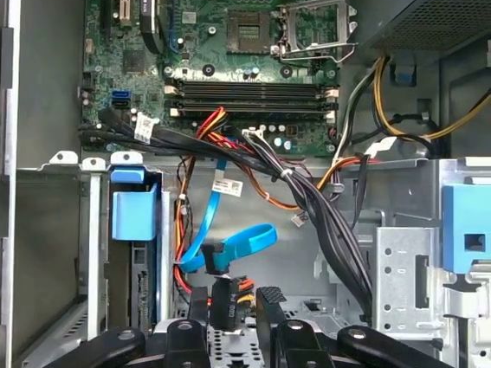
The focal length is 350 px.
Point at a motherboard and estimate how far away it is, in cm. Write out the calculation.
Position in the image: (190, 37)
Edge pixels: (84, 58), (339, 58)
Span in the image = 339 − 84 = 255 px
Real span ≈ 23.9 cm
Depth = focal length × real span ÷ span in the image = 350 × 23.9 ÷ 255 = 32.8 cm
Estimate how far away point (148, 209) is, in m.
0.187
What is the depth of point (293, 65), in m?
0.330
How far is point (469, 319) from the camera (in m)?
0.181
